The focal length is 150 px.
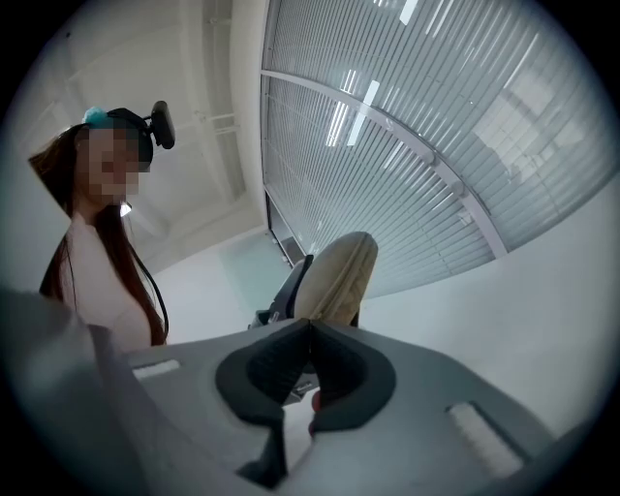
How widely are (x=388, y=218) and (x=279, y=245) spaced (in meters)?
1.977

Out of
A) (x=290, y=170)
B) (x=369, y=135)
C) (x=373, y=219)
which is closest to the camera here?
(x=369, y=135)

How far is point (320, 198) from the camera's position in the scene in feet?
2.601

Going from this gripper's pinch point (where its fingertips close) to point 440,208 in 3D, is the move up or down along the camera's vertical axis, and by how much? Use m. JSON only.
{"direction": "up", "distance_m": 0.154}

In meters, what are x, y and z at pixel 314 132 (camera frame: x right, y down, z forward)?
(0.011, -0.543, 0.592)

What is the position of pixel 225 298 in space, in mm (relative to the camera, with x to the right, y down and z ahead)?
(-1218, 744, 1808)

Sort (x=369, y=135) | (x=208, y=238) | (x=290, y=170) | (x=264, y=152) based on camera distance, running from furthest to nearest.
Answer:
(x=208, y=238) → (x=264, y=152) → (x=290, y=170) → (x=369, y=135)

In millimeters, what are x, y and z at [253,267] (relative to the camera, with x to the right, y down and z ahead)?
(-871, 325, 2066)

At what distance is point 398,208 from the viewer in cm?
43.2

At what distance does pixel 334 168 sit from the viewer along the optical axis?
1.970ft

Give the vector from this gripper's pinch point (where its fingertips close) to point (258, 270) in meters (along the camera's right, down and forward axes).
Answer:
(-0.788, 0.313, 1.957)

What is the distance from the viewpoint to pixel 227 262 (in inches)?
79.31

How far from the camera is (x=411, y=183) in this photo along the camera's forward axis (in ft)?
1.179

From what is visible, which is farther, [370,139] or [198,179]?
[198,179]

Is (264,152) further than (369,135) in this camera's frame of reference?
Yes

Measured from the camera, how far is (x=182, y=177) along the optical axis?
68.51 inches

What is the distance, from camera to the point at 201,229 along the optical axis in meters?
2.374

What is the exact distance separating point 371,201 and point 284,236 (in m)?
1.962

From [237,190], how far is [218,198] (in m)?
0.420

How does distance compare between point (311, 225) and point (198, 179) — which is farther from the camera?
point (198, 179)

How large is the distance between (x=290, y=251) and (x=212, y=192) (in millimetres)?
1881

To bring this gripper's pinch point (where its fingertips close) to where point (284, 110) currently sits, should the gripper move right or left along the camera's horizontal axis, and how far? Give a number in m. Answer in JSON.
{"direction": "left", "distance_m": 0.162}

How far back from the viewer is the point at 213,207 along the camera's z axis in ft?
8.359

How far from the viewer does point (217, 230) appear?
2.427 m

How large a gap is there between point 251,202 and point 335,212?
8.271 ft

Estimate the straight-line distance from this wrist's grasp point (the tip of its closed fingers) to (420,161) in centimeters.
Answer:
45.4

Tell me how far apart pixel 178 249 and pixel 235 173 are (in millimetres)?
1756
